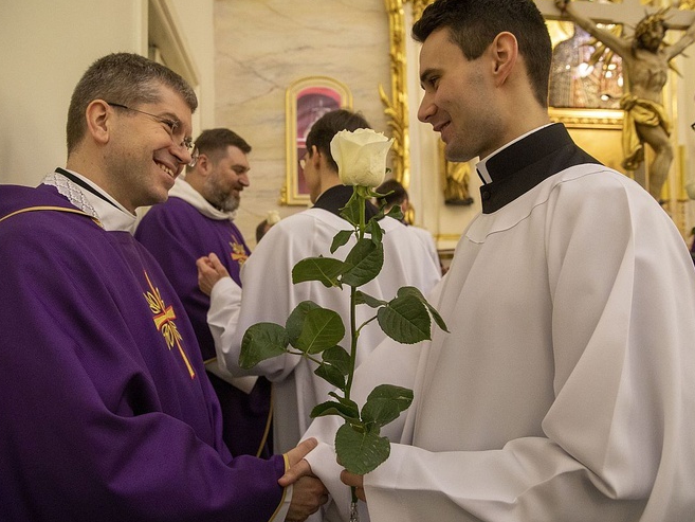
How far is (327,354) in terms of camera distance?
139cm

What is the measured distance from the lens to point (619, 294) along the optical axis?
1291 mm

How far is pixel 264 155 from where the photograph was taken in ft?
26.8

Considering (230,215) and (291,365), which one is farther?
(230,215)

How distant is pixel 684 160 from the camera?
8.84 metres

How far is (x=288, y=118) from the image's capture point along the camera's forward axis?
26.7 feet

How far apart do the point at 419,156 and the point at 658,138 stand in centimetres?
254

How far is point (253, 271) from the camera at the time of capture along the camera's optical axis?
2.81 meters

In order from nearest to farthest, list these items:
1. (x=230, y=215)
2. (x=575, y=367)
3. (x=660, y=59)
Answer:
(x=575, y=367)
(x=230, y=215)
(x=660, y=59)

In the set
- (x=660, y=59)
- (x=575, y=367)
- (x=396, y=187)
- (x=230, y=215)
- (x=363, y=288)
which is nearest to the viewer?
(x=575, y=367)

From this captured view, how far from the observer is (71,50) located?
2.83m

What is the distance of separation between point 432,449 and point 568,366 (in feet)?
1.26

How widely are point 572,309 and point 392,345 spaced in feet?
2.06

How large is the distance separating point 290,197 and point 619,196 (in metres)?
6.78

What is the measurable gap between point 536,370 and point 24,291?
108cm

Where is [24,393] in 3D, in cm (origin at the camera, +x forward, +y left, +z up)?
(150, 66, -27)

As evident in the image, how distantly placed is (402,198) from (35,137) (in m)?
3.20

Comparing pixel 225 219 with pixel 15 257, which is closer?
pixel 15 257

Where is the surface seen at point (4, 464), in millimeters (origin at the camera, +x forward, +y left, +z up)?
(1503, 702, -416)

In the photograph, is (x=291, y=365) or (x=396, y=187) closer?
(x=291, y=365)

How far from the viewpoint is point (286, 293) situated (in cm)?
279

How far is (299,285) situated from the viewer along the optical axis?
2731mm

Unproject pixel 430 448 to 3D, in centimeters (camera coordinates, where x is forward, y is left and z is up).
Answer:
(159, -18, -41)
